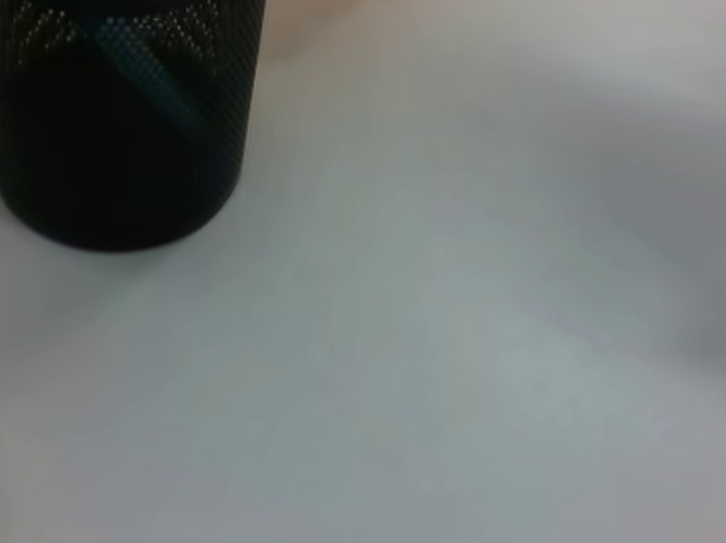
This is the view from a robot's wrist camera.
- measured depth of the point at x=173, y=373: 28.2 centimeters
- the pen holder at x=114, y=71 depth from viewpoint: 23.7 centimeters
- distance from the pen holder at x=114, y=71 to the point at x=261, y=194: 8.9 centimeters
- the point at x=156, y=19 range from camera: 22.3 centimeters
